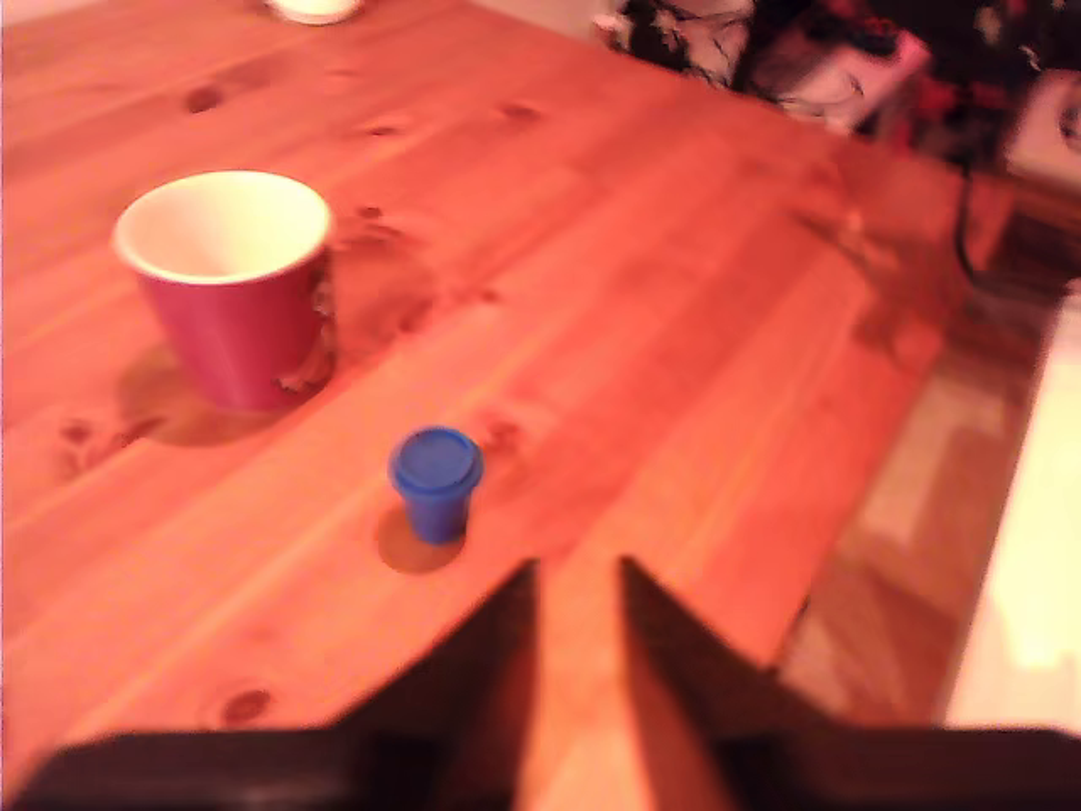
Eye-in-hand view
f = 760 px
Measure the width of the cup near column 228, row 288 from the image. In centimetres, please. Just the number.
7.9
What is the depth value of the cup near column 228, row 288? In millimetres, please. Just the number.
294
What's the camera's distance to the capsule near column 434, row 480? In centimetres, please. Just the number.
28.6
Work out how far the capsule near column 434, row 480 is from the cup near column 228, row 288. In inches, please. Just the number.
4.3
